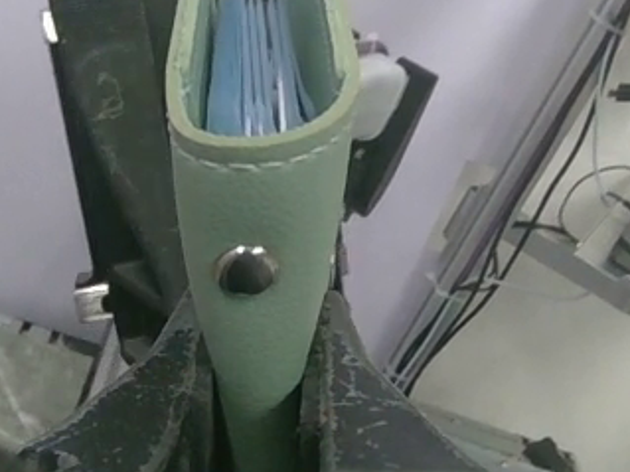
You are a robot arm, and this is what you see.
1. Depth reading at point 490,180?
Somewhere near 83 cm.
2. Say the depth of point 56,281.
87 cm or so.
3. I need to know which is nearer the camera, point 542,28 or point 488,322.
Point 542,28 is closest.
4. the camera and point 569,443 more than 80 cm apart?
yes
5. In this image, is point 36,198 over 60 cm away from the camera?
yes
